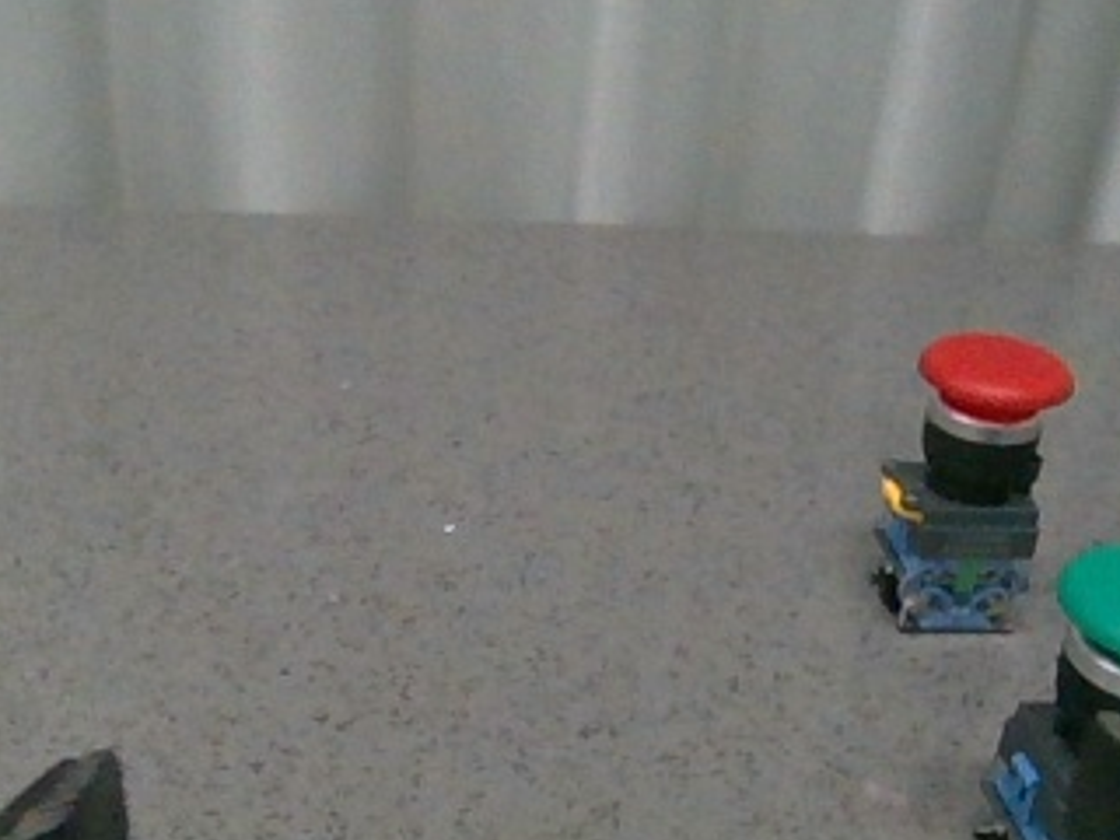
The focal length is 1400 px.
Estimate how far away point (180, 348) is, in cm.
54.0
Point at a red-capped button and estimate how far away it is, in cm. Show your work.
Location: (992, 379)
Endpoints: (925, 378), (1072, 378)
Apparent size = 1072 - 925 = 147 px
Actual size ≈ 3.7 cm
Depth = focal length × actual size / apparent size = 1400 × 3.7 / 147 = 35.2 cm
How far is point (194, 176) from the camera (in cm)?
68.1
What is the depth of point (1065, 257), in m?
0.664
